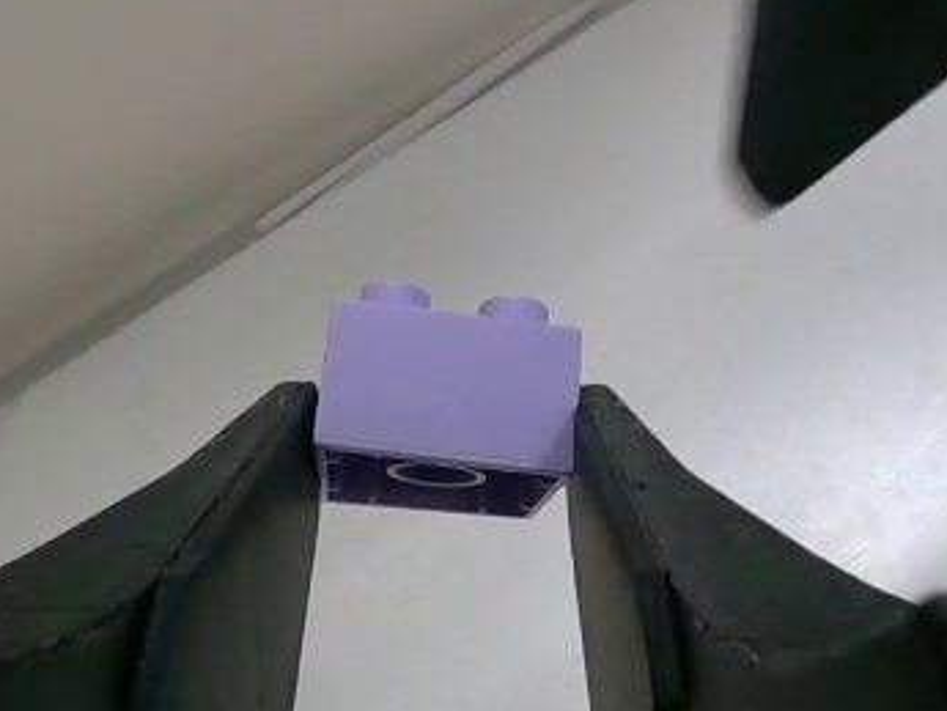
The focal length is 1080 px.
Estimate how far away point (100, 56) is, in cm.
48.3
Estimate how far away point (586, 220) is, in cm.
52.8
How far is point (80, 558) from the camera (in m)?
0.087
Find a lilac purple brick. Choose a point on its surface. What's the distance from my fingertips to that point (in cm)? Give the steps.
Where the fingertips would meet: pixel (440, 406), depth: about 14.9 cm
Lilac purple brick: pixel (448, 410), depth: about 12.8 cm
Ahead = object depth - fingertip depth = 12.8 - 14.9 = -2.1 cm
Right of the fingertips: about 0.2 cm
Down from the fingertips: about -0.2 cm
Distance = sqrt(ahead^2 + right^2 + down^2) = sqrt((-2.1)^2 + 0.2^2 + (-0.2)^2) = 2.1 cm
